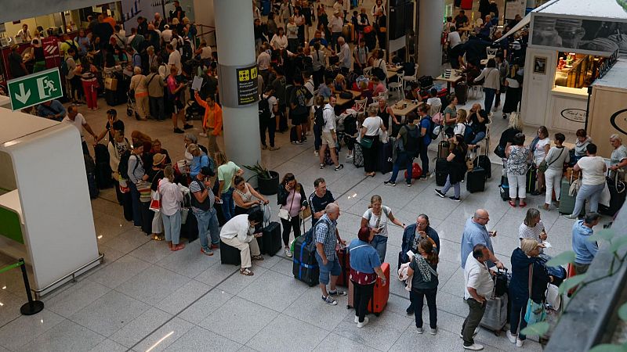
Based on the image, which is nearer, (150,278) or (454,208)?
(150,278)

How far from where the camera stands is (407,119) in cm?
1159

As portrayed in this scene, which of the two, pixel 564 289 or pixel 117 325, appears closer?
pixel 564 289

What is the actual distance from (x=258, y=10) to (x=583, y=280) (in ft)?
75.1

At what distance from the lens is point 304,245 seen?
8555 mm

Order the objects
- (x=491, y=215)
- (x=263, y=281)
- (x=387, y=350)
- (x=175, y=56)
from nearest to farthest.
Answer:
(x=387, y=350) < (x=263, y=281) < (x=491, y=215) < (x=175, y=56)

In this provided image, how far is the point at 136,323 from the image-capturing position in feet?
26.9

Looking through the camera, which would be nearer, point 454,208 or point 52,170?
point 52,170

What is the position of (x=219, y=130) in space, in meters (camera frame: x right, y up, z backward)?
(-1.74, 0.85, -12.55)

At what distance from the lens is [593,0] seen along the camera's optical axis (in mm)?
13492

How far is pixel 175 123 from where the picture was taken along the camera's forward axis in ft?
48.6

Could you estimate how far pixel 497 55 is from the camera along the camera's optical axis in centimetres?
1575

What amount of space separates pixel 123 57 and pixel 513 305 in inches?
563

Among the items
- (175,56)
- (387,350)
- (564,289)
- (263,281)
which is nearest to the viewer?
(564,289)

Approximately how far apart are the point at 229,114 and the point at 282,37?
7747 mm

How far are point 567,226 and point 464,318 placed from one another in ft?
10.5

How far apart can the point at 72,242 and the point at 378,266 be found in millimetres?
4310

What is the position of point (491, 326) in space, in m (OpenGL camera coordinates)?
(2.01, -1.70, -7.59)

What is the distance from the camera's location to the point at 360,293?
300 inches

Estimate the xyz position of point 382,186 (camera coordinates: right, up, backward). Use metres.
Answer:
(1.21, -0.19, -11.90)

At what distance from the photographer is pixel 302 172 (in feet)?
41.2

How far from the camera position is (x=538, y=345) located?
7.48 meters

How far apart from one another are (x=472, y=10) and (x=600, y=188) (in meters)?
17.5
